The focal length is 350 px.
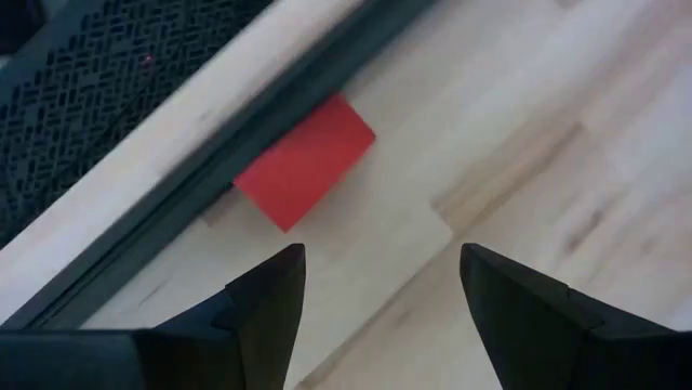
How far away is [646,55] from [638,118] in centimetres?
3.4

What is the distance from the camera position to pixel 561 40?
0.181 metres

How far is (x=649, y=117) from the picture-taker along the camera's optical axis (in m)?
0.194

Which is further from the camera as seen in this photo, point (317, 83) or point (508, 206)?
point (508, 206)

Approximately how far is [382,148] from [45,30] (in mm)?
434

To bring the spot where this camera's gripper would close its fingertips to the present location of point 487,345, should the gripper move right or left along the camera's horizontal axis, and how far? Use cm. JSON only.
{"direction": "right", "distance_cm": 2.4}

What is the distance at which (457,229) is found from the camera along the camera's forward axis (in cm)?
18.5

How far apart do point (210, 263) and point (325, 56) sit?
10.9cm

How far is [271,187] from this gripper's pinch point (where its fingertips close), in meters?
0.060

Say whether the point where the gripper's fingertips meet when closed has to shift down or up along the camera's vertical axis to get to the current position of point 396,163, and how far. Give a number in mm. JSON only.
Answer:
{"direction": "up", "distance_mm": 37}

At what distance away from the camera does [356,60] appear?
15.3cm

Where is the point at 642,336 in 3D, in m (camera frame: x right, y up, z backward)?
(0.039, -0.018, -0.046)

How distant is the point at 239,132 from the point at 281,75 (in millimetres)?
30

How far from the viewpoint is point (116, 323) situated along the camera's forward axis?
0.163m

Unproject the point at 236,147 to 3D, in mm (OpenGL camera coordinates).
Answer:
(-48, 21, -148)

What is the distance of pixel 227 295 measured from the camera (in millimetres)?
70

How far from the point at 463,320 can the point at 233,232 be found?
131 mm

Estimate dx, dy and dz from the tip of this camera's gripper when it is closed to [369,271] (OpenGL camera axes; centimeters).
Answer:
(0.0, -1.8, -7.0)

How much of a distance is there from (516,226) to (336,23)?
13.8 cm

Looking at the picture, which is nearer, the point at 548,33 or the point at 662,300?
the point at 548,33

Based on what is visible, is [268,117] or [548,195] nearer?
[268,117]

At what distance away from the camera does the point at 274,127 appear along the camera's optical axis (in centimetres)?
14.8

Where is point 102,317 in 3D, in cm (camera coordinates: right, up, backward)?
(-11.6, -5.6, -16.2)

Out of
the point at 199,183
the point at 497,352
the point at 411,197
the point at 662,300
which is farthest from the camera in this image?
the point at 662,300

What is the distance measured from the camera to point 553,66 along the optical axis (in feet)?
0.598

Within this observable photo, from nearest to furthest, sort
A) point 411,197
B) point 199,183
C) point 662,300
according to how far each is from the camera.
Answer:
point 199,183 → point 411,197 → point 662,300

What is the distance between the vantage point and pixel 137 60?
0.394 m
